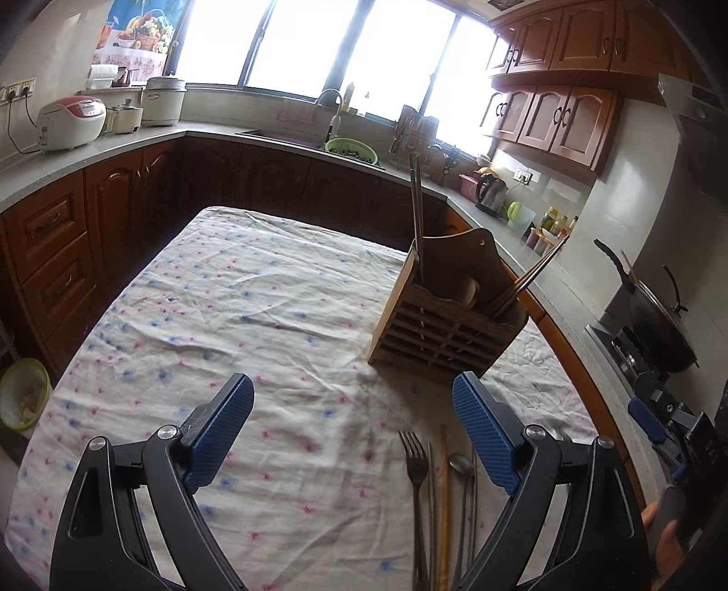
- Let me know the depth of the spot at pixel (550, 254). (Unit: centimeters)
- 28 cm
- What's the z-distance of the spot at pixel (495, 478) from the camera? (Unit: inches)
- 3 in
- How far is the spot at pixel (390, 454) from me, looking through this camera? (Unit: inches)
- 9 in
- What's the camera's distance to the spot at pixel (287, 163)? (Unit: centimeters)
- 125 cm
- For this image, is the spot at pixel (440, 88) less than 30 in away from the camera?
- No
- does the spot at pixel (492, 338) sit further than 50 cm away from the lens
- No
